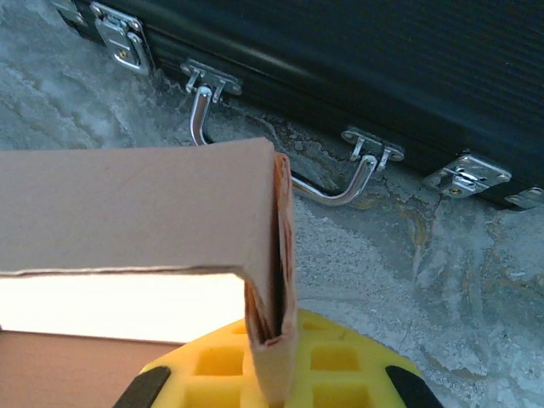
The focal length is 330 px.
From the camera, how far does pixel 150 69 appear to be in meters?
0.188

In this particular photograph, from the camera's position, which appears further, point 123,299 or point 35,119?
point 35,119

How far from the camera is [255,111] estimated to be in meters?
0.209

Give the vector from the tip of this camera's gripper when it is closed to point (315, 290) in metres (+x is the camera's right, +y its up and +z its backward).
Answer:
(0.023, -0.013, -0.093)

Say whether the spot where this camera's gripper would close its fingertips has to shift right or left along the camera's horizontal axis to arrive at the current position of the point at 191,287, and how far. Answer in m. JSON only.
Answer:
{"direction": "left", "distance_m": 0.027}

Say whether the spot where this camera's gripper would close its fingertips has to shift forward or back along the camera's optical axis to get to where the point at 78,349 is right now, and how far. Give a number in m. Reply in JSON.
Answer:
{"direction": "forward", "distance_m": 0.045}

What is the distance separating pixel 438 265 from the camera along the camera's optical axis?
197 millimetres

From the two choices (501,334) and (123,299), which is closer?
(123,299)

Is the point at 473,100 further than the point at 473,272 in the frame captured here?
No

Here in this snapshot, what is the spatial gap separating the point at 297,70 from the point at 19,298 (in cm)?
14.7

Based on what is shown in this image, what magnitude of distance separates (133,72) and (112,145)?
5.0cm

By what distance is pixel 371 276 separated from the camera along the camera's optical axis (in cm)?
19.1

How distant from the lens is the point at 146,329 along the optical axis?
0.424ft

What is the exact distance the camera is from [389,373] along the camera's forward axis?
0.198ft

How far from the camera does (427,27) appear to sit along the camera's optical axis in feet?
0.516

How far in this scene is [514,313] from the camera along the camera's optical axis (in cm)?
19.4

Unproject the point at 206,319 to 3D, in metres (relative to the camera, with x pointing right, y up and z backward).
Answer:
(-0.024, -0.041, -0.119)

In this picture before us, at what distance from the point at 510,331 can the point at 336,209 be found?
0.123 metres

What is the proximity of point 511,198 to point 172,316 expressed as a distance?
179 mm

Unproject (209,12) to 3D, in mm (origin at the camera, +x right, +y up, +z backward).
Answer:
(-29, 88, -150)

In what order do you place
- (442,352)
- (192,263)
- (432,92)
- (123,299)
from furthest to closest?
(442,352) → (432,92) → (123,299) → (192,263)

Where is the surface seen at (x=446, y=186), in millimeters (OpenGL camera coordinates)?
(93, 10, -178)

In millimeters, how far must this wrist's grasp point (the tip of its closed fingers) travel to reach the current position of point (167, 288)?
39

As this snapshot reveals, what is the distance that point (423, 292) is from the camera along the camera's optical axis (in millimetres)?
192

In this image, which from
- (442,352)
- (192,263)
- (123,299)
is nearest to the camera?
(192,263)

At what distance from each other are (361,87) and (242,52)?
5.8 cm

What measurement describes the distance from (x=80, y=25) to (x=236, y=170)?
0.605 ft
